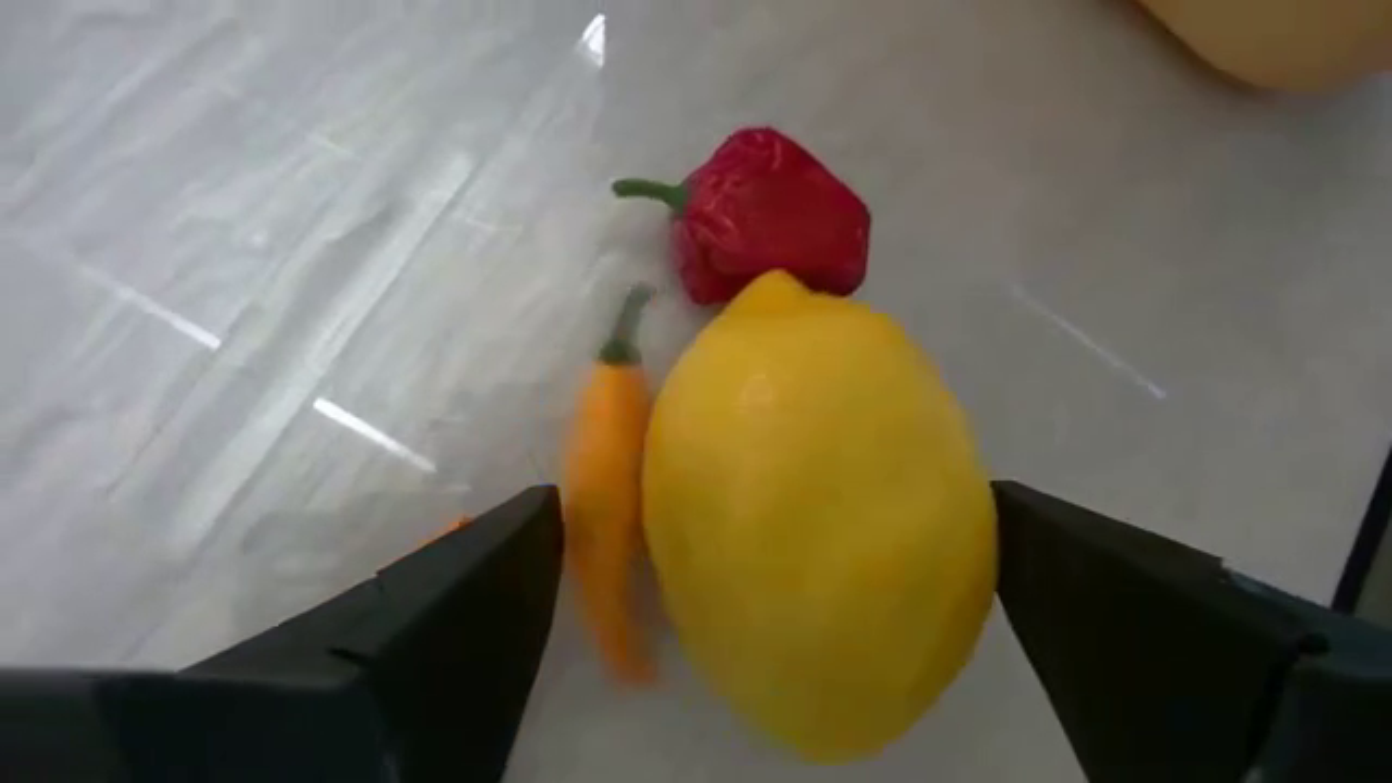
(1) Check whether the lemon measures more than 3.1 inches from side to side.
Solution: No
